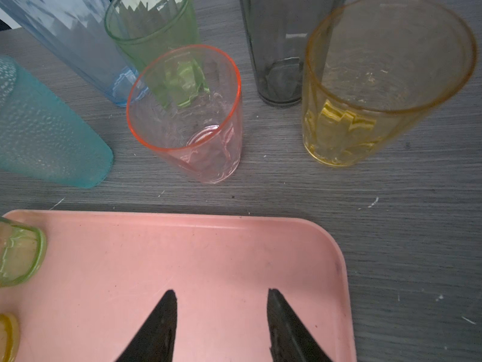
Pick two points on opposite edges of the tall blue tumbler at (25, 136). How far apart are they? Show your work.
Actual size ≈ 7.3 cm
Edges: (15, 172), (41, 83)
Size in the image = sqrt((41 - 15)^2 + (172 - 83)^2) = 93 px
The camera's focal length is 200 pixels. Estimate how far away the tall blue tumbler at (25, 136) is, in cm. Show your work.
Depth = focal length * actual size / size in the image = 200 * 7.3 / 93 = 15.7 cm
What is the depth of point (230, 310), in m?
0.168
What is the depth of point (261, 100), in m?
0.232
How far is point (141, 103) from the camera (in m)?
0.153
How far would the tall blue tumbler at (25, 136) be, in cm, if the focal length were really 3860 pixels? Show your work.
Depth = focal length * actual size / size in the image = 3860 * 7.3 / 93 = 303.0 cm
